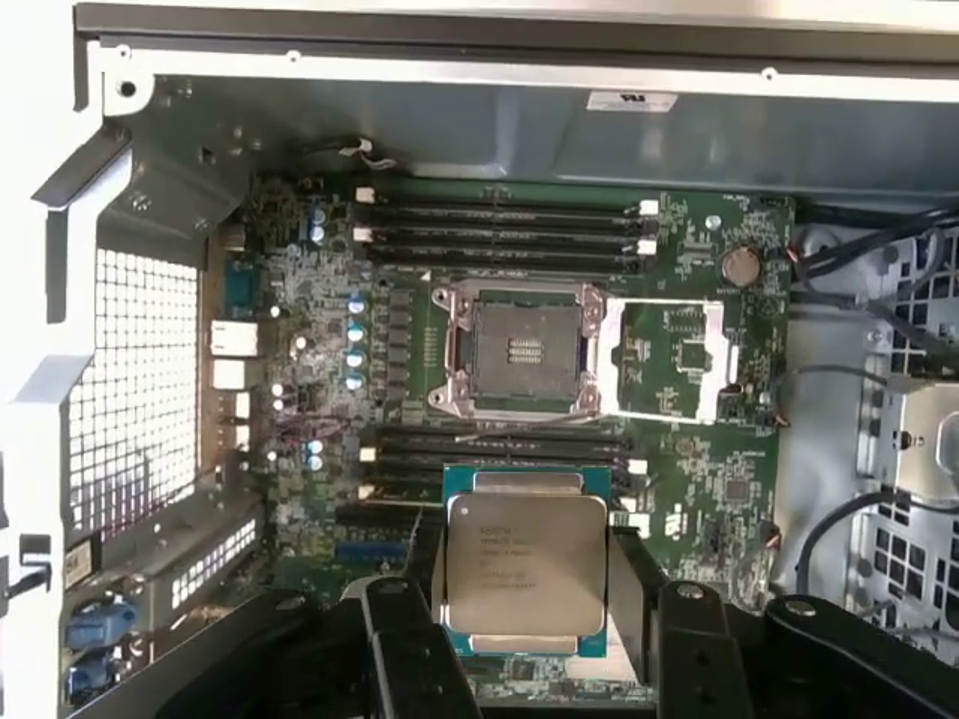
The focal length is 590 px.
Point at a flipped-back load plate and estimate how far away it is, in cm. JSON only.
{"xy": [670, 358], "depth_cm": 32.5}
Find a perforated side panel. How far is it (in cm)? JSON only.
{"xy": [143, 376], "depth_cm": 24.6}
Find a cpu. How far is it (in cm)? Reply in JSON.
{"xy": [528, 563], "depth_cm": 15.9}
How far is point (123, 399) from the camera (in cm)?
23.4
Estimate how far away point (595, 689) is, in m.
0.34
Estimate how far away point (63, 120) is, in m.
0.17
